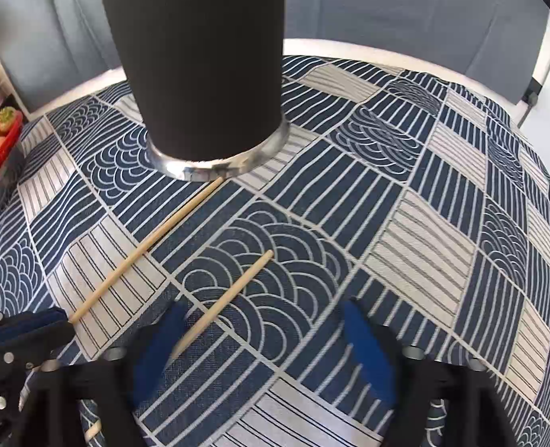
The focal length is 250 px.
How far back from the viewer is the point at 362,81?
0.249m

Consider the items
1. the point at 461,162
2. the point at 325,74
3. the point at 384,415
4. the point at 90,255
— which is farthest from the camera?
the point at 325,74

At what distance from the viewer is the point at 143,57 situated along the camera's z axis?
0.091 metres

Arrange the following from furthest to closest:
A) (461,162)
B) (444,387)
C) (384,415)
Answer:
(461,162) > (384,415) > (444,387)

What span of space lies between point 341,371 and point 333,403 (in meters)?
0.017

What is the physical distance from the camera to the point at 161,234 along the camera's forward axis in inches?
5.41

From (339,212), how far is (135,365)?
134 mm

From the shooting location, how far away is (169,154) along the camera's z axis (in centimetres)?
15.4

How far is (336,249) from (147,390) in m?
0.116

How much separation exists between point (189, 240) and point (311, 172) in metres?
0.091

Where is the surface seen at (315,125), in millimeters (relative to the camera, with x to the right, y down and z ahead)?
(34, -83, 195)

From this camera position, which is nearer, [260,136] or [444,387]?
[444,387]

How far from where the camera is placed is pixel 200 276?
0.414 feet

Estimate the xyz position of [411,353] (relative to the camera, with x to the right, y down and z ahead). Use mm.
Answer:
(50, 45, 69)

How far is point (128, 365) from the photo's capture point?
61 mm

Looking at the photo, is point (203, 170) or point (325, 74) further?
point (325, 74)

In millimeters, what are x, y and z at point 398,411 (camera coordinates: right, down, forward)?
(35, 49, 45)

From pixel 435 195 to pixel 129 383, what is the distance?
0.214 m

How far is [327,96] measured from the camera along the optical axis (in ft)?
0.727

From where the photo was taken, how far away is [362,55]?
309 millimetres

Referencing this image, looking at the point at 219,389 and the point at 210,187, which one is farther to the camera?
the point at 210,187

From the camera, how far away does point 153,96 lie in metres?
0.113

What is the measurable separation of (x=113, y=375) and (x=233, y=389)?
0.061m
